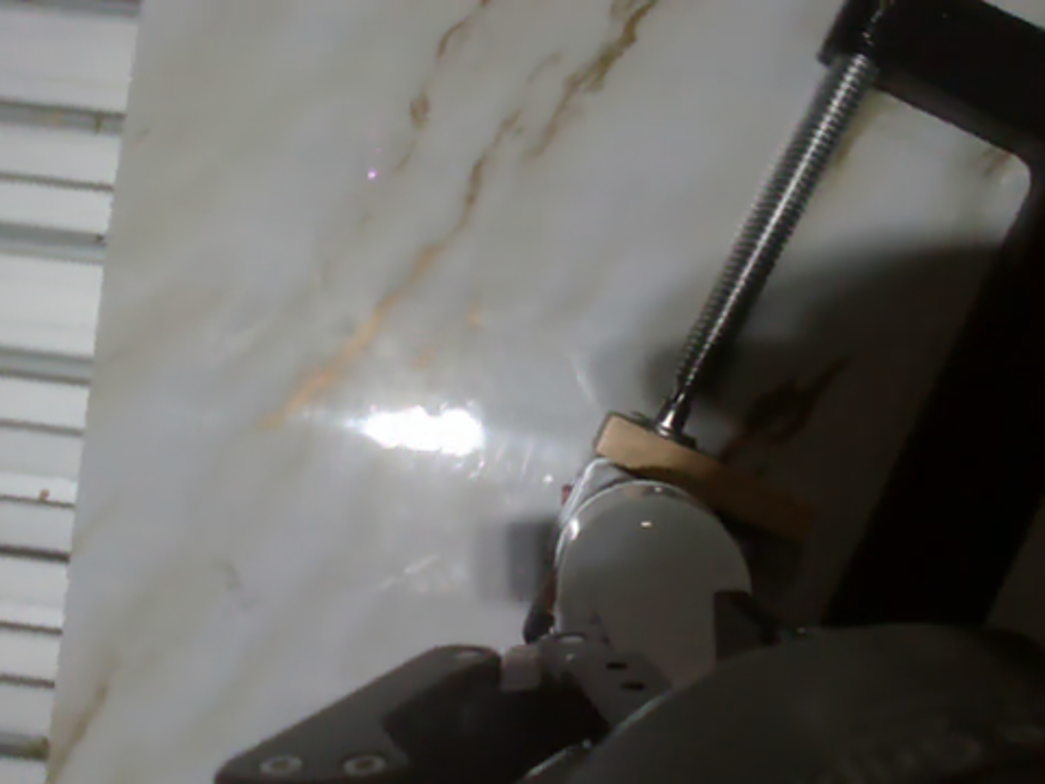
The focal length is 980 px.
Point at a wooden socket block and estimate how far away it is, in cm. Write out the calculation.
Position in the image: (662, 460)
Endpoints: (602, 431), (809, 529)
Size in pixels = √((809 − 602)² + (529 − 431)²) = 229 px
True size ≈ 7.6 cm
Distance from the camera = focal length × true size / size in pixels = 980 × 7.6 / 229 = 32.5 cm
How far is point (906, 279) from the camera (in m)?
0.354
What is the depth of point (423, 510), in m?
0.359
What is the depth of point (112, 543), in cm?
36.4
